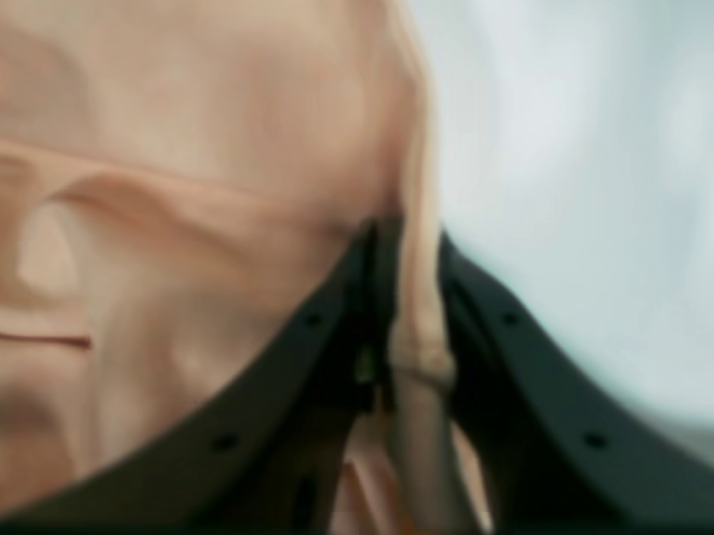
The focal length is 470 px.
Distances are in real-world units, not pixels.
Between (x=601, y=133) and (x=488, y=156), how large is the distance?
2.6cm

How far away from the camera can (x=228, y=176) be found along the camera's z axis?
134 millimetres

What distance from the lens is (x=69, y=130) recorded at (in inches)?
5.70

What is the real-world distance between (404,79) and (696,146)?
0.224ft

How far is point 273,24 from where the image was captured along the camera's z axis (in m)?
0.130

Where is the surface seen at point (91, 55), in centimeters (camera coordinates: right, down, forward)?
(-7.5, -6.1, 14.4)

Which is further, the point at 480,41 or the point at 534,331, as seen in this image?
the point at 480,41

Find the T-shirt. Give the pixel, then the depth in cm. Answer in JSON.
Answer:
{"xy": [151, 139], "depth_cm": 13.9}

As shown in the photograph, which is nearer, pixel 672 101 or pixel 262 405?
pixel 262 405

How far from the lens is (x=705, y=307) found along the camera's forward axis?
0.089 metres

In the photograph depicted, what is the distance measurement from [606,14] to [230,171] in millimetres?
102

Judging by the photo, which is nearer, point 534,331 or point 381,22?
point 534,331

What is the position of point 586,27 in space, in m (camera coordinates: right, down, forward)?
(0.054, -0.056, 0.103)

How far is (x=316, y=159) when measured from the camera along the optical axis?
12.6cm

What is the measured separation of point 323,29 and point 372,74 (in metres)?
0.020

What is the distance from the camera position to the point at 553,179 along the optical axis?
4.11 inches

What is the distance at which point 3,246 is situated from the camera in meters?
0.148

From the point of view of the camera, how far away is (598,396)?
6.2cm
